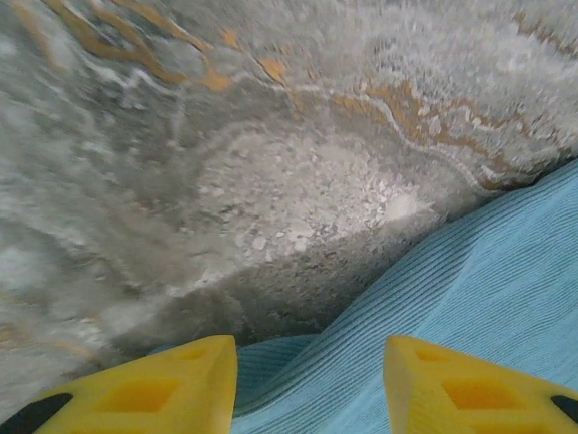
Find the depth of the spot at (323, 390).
Looks like 11.3cm.
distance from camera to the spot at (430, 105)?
11.7cm, roughly.
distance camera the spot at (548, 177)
The depth is 14.0cm.
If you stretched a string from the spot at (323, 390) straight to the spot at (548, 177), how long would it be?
Straight line: 11.1cm.
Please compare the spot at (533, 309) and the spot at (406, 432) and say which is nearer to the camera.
The spot at (406, 432) is closer to the camera.
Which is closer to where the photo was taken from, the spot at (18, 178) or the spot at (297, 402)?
That would be the spot at (18, 178).
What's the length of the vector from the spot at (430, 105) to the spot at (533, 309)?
Best guess: 10.8cm.
